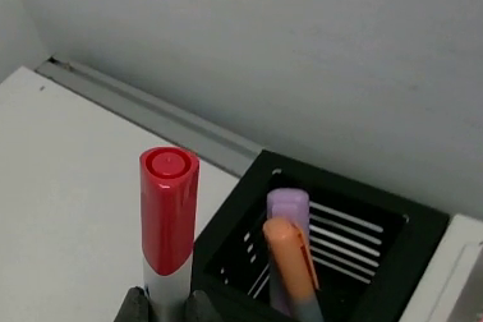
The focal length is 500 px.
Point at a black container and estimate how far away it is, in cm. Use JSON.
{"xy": [372, 239], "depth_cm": 27.6}
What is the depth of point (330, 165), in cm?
47.2
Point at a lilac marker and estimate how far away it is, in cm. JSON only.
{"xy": [288, 203], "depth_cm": 27.2}
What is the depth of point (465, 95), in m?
0.32
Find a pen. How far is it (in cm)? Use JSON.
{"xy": [288, 242], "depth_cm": 25.7}
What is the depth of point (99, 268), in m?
0.44
